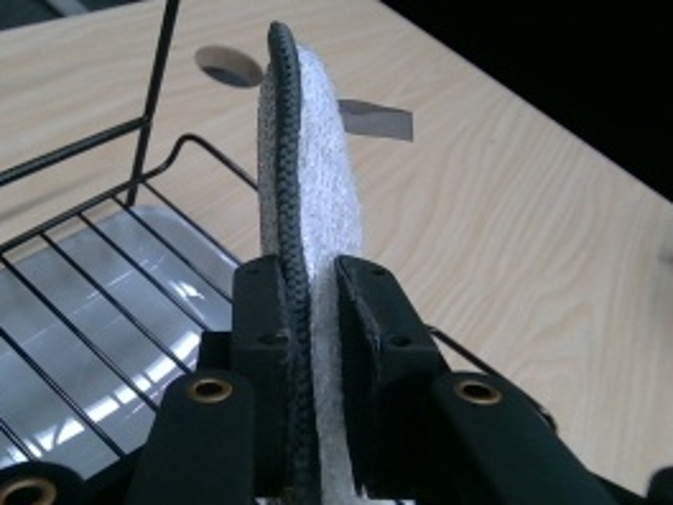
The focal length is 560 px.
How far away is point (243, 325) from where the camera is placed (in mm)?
81

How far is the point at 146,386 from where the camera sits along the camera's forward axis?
0.19 metres

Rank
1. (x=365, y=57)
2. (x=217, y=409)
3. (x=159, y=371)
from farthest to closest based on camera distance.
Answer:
(x=365, y=57) > (x=159, y=371) > (x=217, y=409)

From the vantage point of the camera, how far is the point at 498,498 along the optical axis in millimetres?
55

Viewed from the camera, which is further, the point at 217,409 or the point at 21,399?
the point at 21,399

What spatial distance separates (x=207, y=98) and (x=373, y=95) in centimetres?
14.3

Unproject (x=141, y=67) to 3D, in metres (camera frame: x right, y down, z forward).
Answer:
(-0.124, -0.117, 0.339)

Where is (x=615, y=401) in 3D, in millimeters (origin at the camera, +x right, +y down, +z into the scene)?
(151, 82, 323)

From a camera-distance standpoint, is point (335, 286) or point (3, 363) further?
point (3, 363)

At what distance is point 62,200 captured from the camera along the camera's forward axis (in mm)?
246

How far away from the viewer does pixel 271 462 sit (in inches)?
3.07

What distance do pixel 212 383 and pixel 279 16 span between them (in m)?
0.45

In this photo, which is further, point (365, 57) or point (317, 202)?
point (365, 57)

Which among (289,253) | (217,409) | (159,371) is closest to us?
(217,409)

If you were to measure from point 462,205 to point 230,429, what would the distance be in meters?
0.34

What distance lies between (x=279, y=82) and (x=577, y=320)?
0.933 feet

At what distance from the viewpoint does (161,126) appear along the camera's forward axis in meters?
0.31

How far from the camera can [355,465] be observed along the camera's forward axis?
86 mm

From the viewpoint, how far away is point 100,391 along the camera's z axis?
18.2 cm

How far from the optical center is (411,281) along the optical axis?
31.4cm

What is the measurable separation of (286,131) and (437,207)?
0.26m

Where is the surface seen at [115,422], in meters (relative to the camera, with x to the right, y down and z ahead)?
(-0.075, 0.058, 0.179)

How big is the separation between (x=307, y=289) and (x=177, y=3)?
130 millimetres
